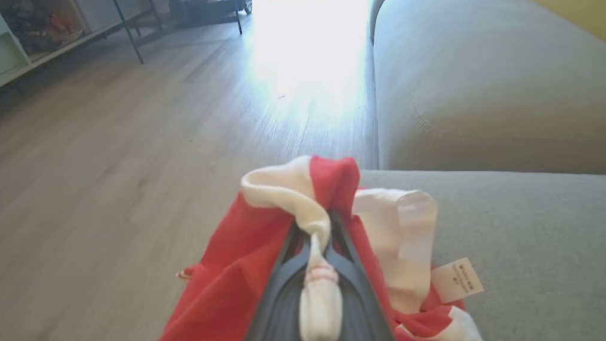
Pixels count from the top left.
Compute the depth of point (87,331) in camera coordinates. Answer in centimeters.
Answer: 62.9 centimeters
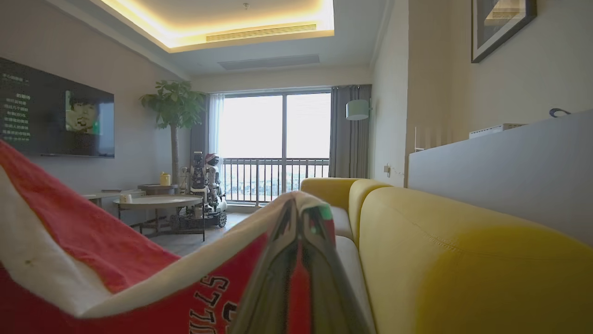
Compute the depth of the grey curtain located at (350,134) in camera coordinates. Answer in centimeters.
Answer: 366.1 centimeters
